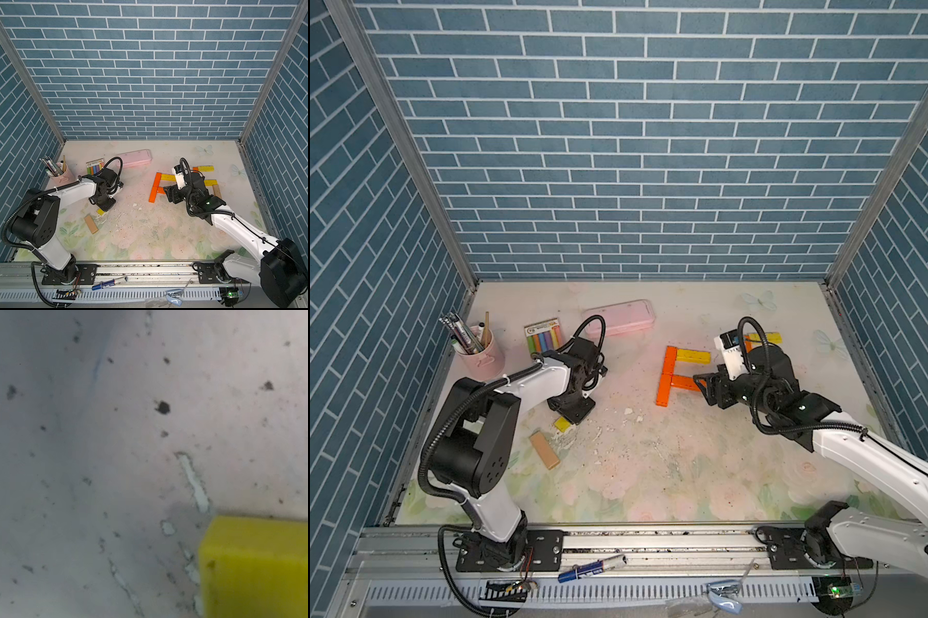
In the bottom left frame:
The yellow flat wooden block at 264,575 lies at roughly seven centimetres from the camera.
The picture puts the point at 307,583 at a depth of six centimetres.
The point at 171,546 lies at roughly nine centimetres from the camera.
